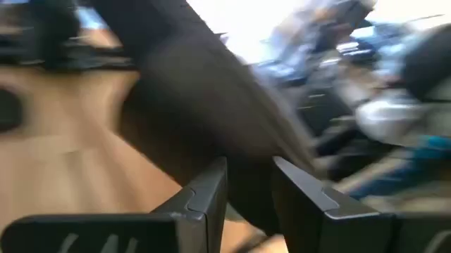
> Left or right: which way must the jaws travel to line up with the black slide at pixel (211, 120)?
Left.
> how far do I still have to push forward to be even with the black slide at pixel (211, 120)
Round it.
2 cm.
